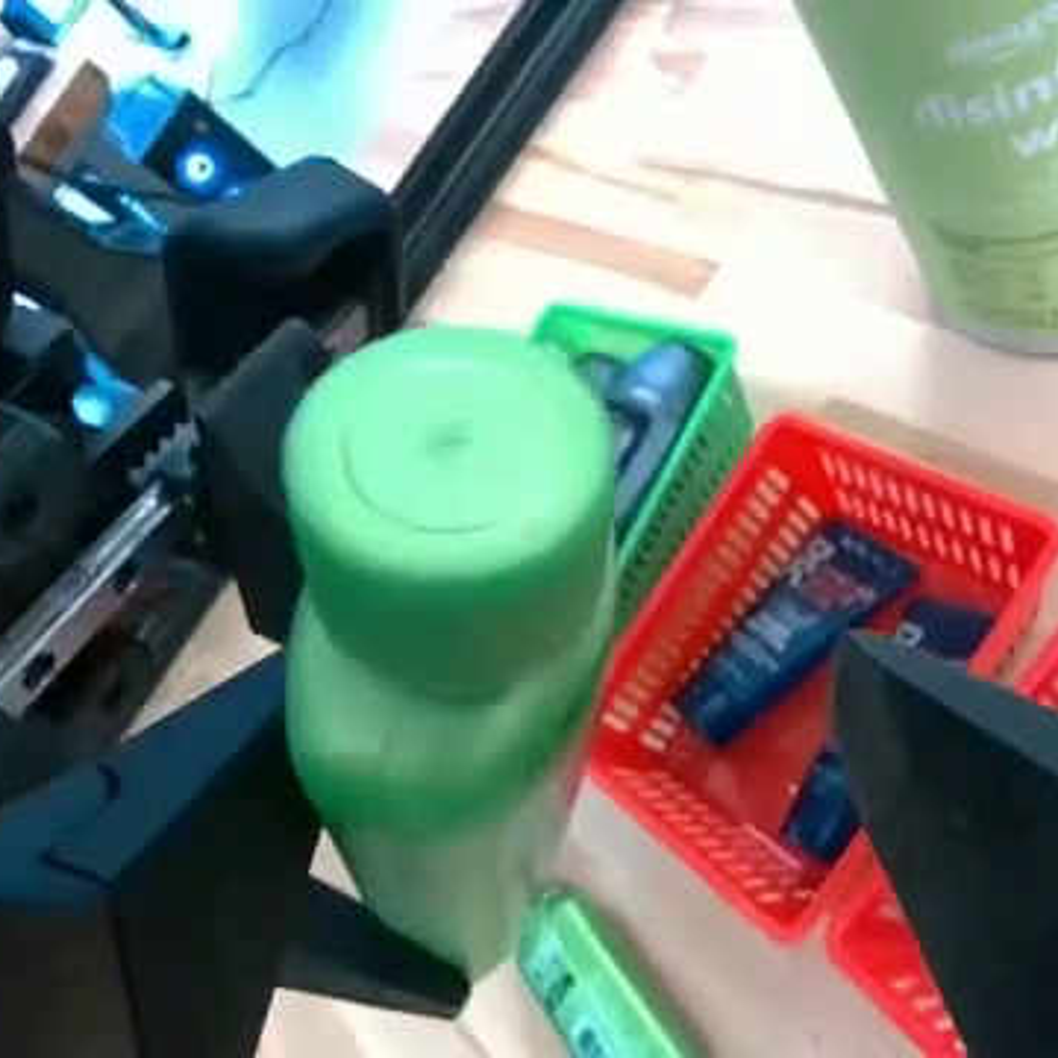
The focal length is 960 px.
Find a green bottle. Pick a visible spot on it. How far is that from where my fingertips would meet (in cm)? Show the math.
Where the fingertips would meet: pixel (607, 689), depth ≈ 10.9 cm
Green bottle: pixel (451, 436), depth ≈ 6.9 cm
Ahead = object depth - fingertip depth = 6.9 - 10.9 = -4.0 cm
Right of the fingertips ≈ -1.5 cm
Down from the fingertips ≈ -2.5 cm
Total distance = √(ahead² + right² + down²) = √((-4.0)² + (-1.5)² + (-2.5)²) = 4.9 cm
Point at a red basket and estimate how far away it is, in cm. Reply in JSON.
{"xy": [706, 794], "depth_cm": 37.3}
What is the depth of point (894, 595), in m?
0.357
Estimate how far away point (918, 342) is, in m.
0.402
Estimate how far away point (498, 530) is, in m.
0.066
